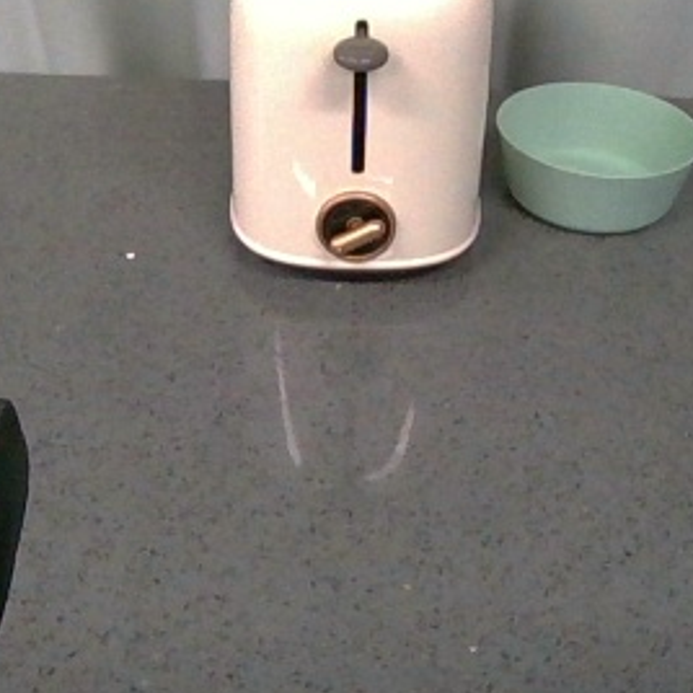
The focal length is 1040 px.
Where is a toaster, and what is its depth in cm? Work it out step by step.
Position in the image: (363, 45)
Endpoints: (231, 72), (487, 72)
Span in the image = 487 − 231 = 256 px
Actual span ≈ 12.2 cm
Depth = focal length × actual span / span in the image = 1040 × 12.2 / 256 = 49.6 cm
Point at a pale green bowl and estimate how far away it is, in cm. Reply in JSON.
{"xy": [598, 153], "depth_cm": 66.8}
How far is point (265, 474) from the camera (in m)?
0.431
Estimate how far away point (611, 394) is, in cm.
47.7
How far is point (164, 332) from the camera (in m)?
0.512
